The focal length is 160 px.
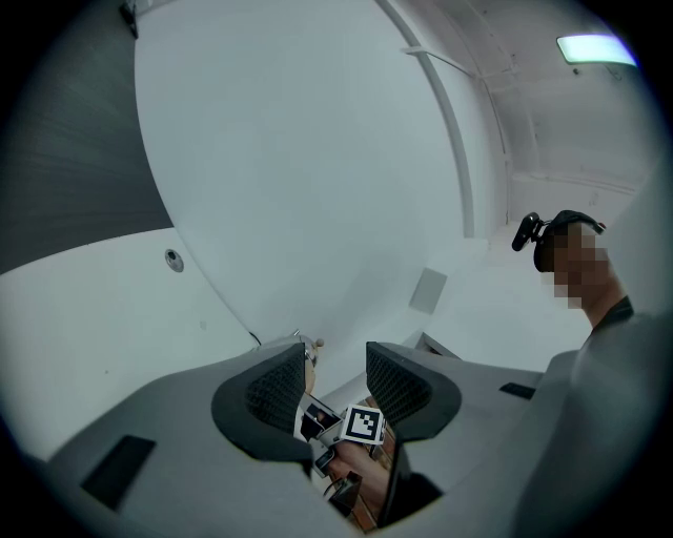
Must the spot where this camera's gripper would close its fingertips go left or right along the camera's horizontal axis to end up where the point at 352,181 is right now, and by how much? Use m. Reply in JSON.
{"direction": "right", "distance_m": 0.051}

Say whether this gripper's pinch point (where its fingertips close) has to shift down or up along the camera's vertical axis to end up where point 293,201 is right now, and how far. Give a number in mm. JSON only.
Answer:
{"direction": "up", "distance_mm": 257}

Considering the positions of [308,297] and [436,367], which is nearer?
[436,367]

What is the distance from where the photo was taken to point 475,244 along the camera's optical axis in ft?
2.709

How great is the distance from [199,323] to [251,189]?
390mm

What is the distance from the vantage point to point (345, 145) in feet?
1.581

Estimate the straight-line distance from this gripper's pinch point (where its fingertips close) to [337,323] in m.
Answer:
0.589

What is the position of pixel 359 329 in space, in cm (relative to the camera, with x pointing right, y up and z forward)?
(10.9, -30.9, 72.8)

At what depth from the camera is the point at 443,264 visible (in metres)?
0.762

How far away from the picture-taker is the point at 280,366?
79mm

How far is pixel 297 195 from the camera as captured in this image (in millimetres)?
473

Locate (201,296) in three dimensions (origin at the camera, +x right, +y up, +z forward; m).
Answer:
(-0.368, -0.086, 0.352)

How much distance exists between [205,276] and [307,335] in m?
0.442

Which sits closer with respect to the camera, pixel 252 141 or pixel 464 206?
pixel 252 141

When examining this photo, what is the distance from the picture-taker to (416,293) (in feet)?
2.648

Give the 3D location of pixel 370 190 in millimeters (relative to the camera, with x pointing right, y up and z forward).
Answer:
(131, 287, 567)

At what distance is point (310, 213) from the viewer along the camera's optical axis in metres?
0.505

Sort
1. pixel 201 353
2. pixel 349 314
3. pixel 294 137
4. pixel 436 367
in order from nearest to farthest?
pixel 436 367, pixel 201 353, pixel 294 137, pixel 349 314

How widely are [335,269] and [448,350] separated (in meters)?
0.621

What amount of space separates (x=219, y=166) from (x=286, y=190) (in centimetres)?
21.9

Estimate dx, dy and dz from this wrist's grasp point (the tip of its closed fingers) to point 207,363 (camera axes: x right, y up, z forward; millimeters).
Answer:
(-281, -155, 140)

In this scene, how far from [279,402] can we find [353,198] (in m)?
0.585

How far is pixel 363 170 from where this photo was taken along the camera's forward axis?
1.749ft

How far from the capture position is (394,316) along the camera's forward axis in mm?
795

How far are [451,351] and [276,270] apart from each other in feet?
2.612

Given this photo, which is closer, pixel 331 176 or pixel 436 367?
pixel 436 367

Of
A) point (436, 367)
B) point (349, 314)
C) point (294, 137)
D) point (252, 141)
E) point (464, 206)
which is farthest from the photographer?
point (464, 206)
